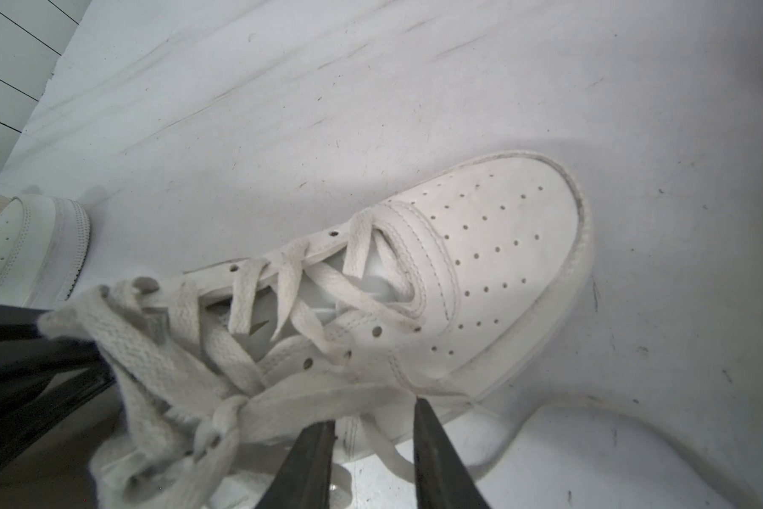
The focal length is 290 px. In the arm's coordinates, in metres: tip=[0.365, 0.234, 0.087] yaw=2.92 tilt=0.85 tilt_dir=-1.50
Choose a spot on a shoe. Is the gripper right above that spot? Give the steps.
Shoe: pixel (419, 299)
Where the gripper would land: (372, 416)
Offset right in the image ≈ 0.016 m
Offset up in the image ≈ 0.037 m
Image right, in the arm's axes = (cos(yaw), sin(yaw)) = (cos(2.92), sin(2.92)) = (-0.976, 0.220)
Image up, in the arm's axes = (-sin(yaw), cos(yaw)) = (-0.220, -0.976)
Move = offset right × image right + offset up × image up = 0.016 × (-0.976, 0.220) + 0.037 × (-0.220, -0.976) = (-0.024, -0.033) m
Goal = tip + move = (0.365, 0.234) + (-0.024, -0.033) = (0.341, 0.201) m
Distance to move = √((-0.024)² + (-0.033)²) = 0.041 m
Lined up (within 0.02 m)? 0.041 ≥ 0.02, so no
